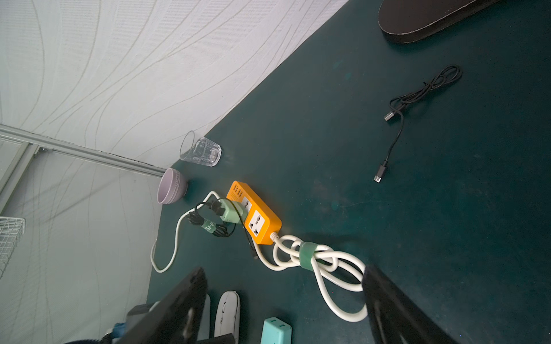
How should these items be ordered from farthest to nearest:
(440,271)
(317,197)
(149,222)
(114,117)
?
(149,222) > (114,117) > (317,197) > (440,271)

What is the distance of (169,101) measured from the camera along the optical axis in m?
0.579

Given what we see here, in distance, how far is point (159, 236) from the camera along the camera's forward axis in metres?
0.735

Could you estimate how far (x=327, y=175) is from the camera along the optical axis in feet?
1.064

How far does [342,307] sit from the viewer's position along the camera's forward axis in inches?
10.00

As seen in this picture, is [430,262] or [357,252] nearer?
[430,262]

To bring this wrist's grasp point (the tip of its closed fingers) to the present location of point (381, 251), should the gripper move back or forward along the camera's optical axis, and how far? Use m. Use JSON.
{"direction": "forward", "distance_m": 0.147}

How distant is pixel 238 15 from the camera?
1.388 ft

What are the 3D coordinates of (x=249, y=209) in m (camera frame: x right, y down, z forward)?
(-0.063, 0.077, 0.379)

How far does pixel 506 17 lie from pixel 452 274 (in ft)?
0.933

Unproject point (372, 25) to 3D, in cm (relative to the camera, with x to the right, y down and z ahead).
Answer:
(16.4, -24.3, 35.3)

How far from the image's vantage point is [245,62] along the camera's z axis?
1.687ft

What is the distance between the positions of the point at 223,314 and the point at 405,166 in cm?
39.0

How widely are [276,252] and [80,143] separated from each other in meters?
0.796

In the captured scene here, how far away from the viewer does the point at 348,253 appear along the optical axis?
24.7 centimetres

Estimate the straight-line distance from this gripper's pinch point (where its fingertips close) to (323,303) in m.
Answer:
0.226

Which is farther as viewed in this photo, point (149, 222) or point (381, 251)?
point (149, 222)

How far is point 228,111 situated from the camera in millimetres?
646

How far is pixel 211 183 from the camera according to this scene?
22.94 inches

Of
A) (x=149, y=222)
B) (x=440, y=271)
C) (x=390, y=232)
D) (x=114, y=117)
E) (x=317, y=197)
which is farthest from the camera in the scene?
(x=149, y=222)

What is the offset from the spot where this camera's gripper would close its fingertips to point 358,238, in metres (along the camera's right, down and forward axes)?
(0.104, 0.040, 0.170)

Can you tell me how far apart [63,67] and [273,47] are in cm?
50.2

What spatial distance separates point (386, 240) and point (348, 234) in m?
0.048

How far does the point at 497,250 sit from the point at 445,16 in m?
0.268

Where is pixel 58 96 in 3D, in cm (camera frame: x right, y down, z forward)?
(-59.7, -17.7, 51.6)

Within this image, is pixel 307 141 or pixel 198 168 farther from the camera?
pixel 198 168

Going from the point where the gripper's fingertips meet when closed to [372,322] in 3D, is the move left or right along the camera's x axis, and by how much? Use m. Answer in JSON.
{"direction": "right", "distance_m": 0.042}
